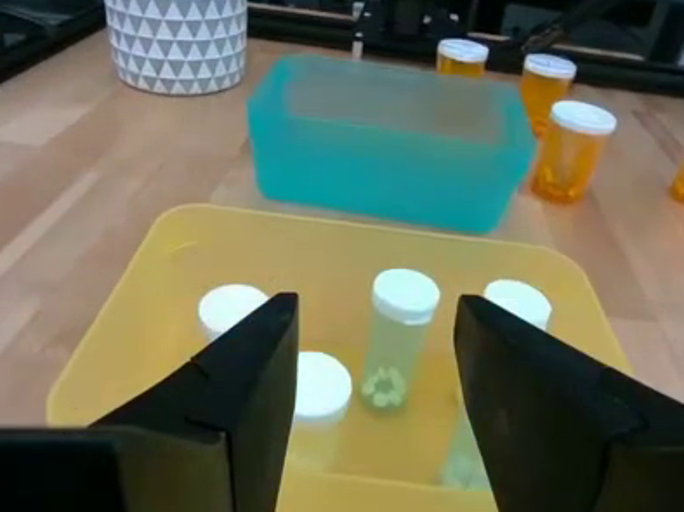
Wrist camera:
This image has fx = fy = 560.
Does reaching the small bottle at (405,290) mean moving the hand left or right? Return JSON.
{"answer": "right"}
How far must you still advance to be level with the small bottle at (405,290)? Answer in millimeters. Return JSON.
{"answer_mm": 108}
